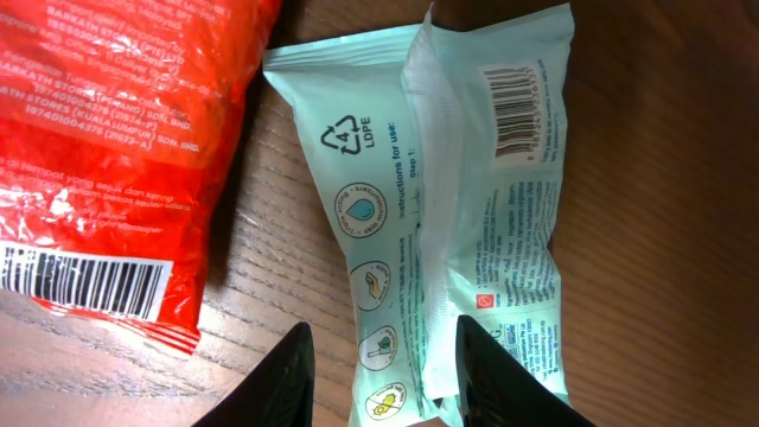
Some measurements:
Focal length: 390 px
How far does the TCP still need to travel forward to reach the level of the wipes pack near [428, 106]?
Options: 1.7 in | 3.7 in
1.7 in

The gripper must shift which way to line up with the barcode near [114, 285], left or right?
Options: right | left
left

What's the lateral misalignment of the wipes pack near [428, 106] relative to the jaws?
Right: 0.6 in

